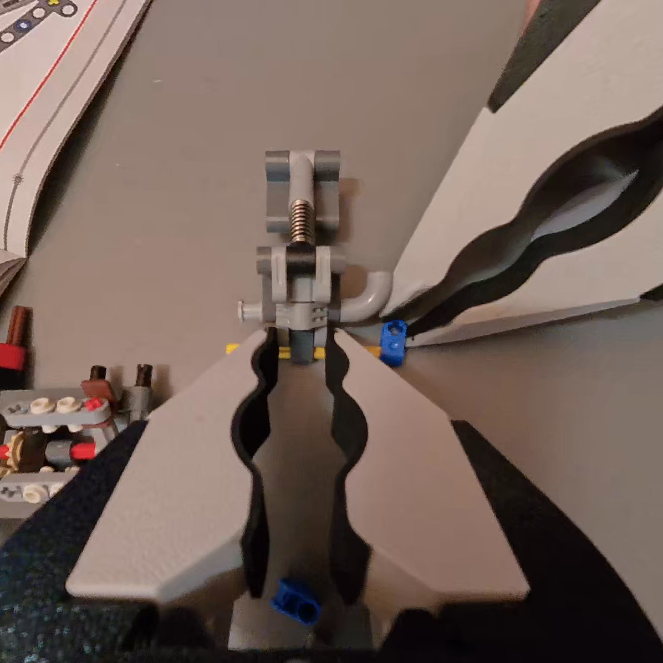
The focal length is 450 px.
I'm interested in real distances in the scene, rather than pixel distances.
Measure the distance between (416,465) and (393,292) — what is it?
7.1 cm

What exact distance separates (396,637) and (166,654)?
0.094 ft

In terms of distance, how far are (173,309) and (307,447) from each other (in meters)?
0.069

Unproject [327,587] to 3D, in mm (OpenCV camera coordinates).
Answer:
(-2, 84, 137)

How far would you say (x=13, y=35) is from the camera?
178mm

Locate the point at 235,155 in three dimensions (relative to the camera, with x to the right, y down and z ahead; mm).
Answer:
(-37, -65, 175)

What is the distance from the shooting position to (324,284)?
4.92 inches

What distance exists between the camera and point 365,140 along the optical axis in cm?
17.9

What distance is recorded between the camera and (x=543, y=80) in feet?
0.359

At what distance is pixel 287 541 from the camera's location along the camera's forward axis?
14.0 centimetres

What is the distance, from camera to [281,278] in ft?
0.403

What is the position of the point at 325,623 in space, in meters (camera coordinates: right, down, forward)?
(-0.002, 0.094, 0.134)

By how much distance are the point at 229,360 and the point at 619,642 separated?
9.3 cm

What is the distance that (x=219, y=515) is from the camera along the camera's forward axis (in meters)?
0.071

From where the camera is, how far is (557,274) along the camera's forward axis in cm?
12.3

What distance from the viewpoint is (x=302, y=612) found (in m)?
0.131
